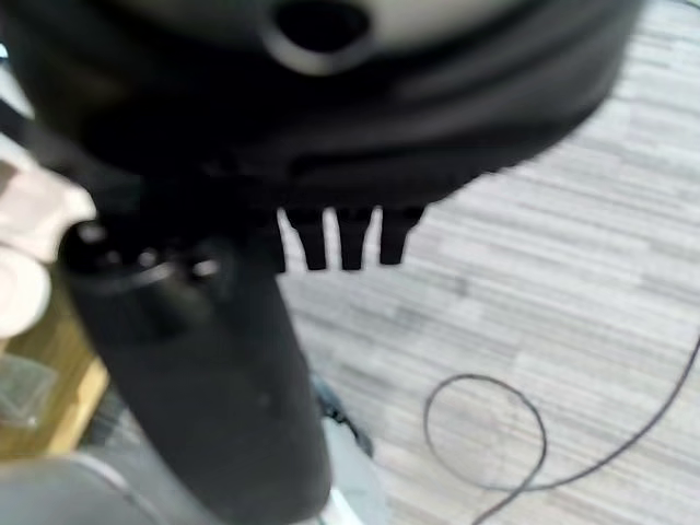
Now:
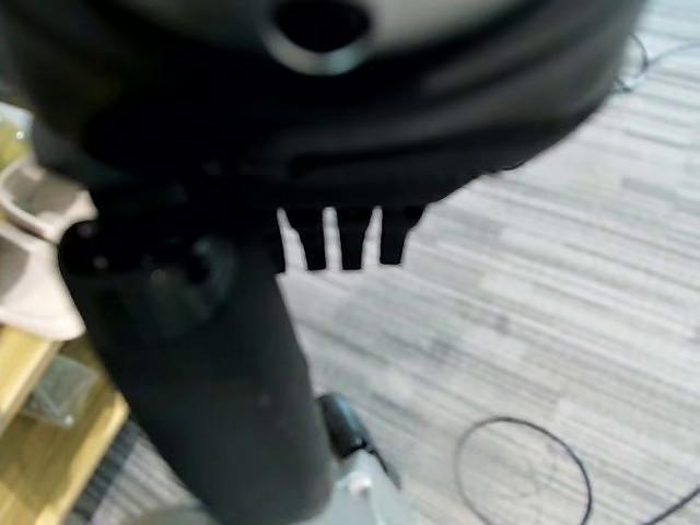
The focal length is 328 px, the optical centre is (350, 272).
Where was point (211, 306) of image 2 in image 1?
on the gripper
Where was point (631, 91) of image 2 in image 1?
hidden
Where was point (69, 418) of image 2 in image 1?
[32, 419]
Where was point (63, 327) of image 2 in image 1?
[3, 325]
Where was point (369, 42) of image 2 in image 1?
on the gripper
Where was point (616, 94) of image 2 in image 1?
hidden
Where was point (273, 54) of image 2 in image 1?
on the gripper
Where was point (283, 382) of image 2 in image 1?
on the gripper
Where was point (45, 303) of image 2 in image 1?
out of view
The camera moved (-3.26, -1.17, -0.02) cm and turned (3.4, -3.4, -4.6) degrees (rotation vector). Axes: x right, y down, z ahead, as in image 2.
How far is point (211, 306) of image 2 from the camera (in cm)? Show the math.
Match in image 1: it moves with the camera, so can't triangulate
Estimated depth ≈ 5.8 cm
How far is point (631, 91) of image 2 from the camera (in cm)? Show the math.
Match in image 1: hidden, so can't triangulate
Estimated depth ≈ 64.2 cm
